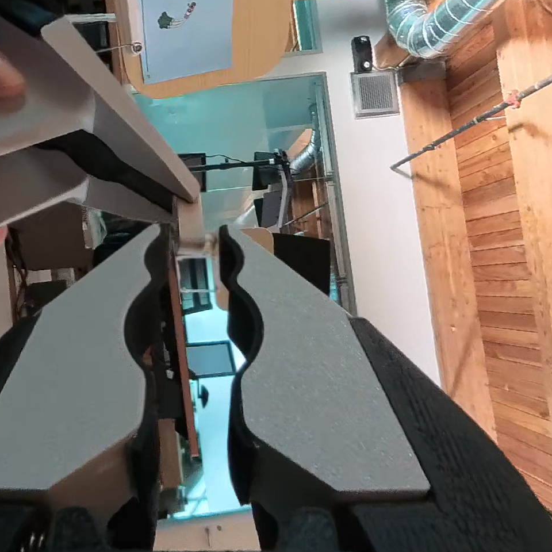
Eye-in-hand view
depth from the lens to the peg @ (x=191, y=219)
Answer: Approx. 140 mm.
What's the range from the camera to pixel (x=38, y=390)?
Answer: Approx. 73 mm.
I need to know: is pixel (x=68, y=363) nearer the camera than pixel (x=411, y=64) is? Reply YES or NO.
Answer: YES.
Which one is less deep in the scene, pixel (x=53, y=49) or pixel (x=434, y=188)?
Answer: Pixel (x=53, y=49).
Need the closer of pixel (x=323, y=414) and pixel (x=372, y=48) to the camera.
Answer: Pixel (x=323, y=414).
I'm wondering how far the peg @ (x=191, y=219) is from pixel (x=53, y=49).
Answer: Approx. 61 mm.
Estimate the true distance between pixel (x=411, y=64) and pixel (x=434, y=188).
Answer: Approx. 1105 mm.
